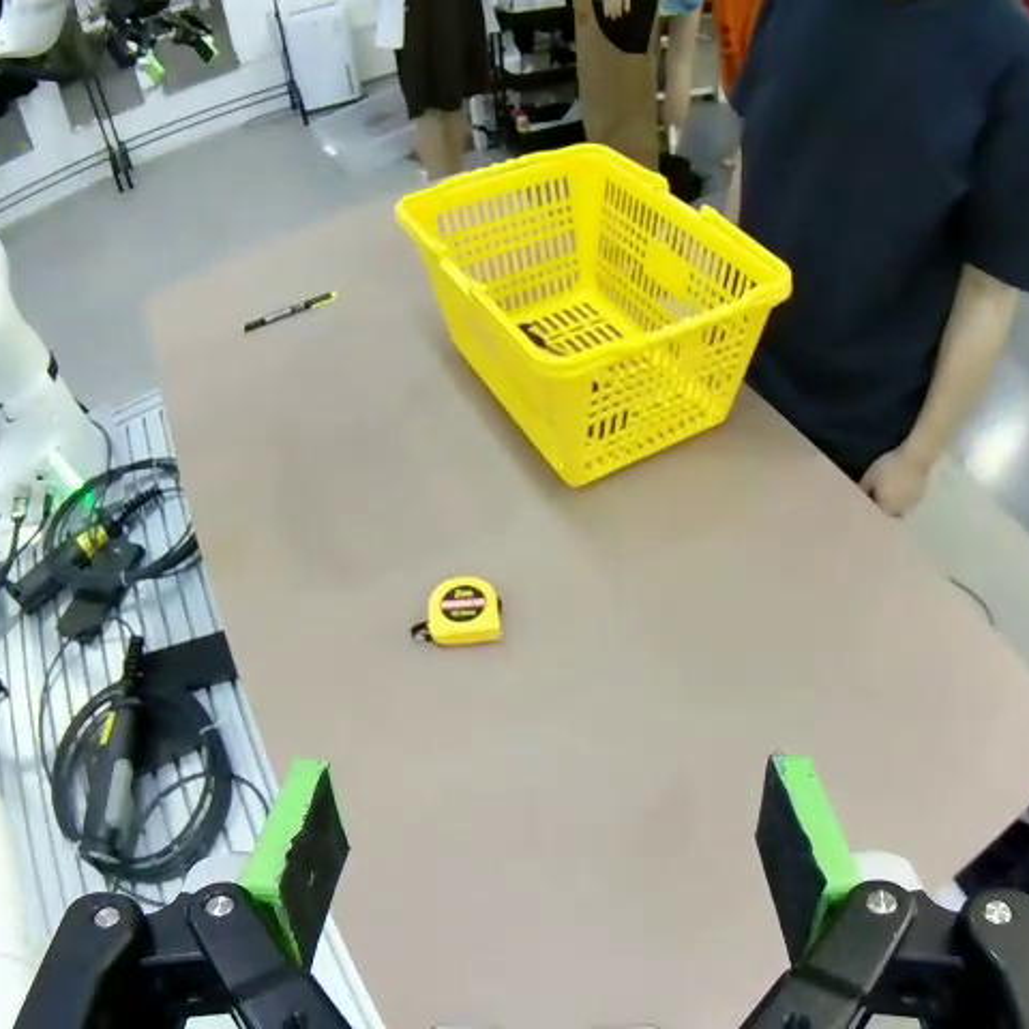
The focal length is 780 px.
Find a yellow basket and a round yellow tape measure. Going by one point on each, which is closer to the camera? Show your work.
Yellow basket: at (609, 305), depth: about 90.2 cm
Round yellow tape measure: at (466, 609), depth: about 64.3 cm
Compare the depths: 64.3 < 90.2
Answer: round yellow tape measure
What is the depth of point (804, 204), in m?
0.78
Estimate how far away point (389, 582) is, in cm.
69.0
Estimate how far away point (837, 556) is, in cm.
67.4
